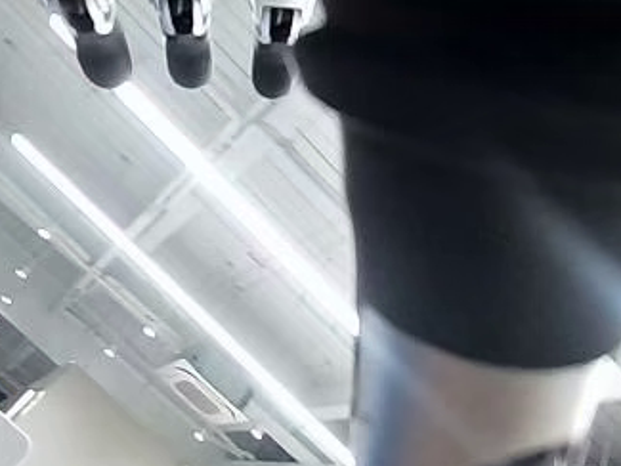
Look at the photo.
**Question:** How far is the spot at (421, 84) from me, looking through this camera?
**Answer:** Around 4.9 centimetres.

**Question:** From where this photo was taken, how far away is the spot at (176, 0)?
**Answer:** Around 16.7 centimetres.

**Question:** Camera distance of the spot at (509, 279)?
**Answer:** Around 5.3 centimetres.

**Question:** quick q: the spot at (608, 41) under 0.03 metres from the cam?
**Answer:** No.

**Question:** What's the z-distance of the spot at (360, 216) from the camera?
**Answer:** Around 5.8 centimetres.

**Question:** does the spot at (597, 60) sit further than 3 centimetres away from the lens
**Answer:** Yes.

